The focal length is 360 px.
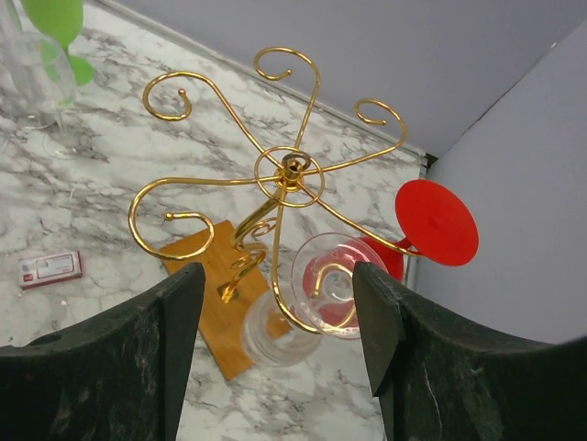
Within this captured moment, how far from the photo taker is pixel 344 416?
0.520 m

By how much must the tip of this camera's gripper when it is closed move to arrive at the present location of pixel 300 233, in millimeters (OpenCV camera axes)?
(16, 2, 488)

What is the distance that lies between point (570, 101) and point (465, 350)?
622 mm

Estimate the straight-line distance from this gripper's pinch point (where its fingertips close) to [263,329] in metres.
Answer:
0.211

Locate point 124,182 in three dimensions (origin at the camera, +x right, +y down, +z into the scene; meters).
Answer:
(-0.275, -0.064, 0.578)

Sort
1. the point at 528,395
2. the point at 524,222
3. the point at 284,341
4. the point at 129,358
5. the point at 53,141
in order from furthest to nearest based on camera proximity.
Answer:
1. the point at 53,141
2. the point at 524,222
3. the point at 284,341
4. the point at 129,358
5. the point at 528,395

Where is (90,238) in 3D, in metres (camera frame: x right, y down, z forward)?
(-0.299, 0.024, 0.523)

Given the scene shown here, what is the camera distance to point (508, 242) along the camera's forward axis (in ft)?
1.726

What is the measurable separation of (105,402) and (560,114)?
653 mm

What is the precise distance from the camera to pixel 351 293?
229mm

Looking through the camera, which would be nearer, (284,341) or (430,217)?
(430,217)

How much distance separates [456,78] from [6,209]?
0.785 meters

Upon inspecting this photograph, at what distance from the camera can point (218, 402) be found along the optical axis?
18.84 inches

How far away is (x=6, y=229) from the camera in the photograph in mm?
494

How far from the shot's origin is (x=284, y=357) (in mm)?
336

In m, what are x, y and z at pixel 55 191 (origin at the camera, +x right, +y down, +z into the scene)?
(-0.361, -0.046, 0.538)

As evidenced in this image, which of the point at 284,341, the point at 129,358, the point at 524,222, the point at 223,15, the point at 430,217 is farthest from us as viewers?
the point at 223,15

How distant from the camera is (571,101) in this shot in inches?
20.22

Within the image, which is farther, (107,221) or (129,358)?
(107,221)

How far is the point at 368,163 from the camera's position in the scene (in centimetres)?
76.7

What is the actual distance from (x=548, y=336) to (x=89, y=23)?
36.23 inches

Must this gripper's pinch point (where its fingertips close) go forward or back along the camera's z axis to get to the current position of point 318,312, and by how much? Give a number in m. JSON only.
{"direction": "forward", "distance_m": 0.074}

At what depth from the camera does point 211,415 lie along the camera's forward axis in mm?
469

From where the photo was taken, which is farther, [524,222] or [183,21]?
[183,21]

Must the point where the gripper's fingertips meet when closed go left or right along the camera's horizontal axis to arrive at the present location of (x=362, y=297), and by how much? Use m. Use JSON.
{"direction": "right", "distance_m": 0.031}

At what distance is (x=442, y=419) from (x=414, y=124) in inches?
31.98

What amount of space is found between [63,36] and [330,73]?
0.478 metres
